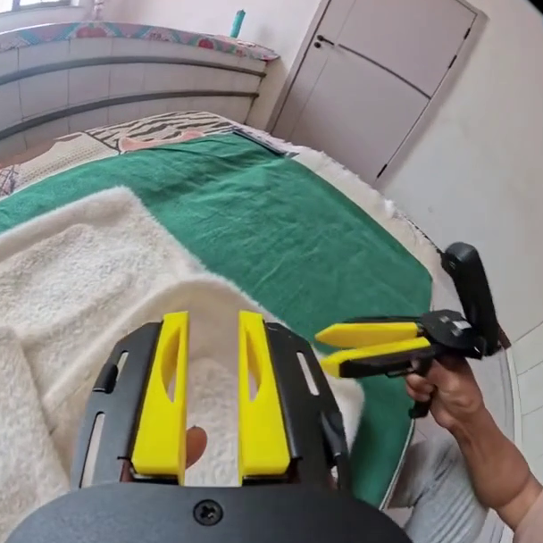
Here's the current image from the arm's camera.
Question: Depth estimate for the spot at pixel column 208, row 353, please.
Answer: 24.7 centimetres

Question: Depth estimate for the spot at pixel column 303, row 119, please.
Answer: 210.8 centimetres

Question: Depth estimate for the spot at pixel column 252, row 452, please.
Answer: 5.8 centimetres

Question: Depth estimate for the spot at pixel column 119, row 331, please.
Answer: 21.5 centimetres

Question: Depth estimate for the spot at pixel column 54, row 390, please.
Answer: 15.4 centimetres

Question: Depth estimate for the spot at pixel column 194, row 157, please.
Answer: 56.7 centimetres

